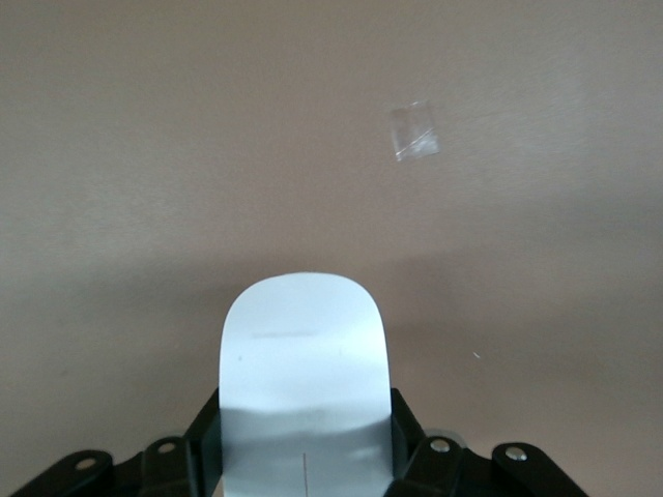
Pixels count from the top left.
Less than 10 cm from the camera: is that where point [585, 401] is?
No
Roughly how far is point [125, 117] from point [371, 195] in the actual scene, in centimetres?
14.0 cm
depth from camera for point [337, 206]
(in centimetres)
Approximately 21.9 cm.
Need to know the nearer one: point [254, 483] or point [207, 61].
Point [254, 483] is closer to the camera.
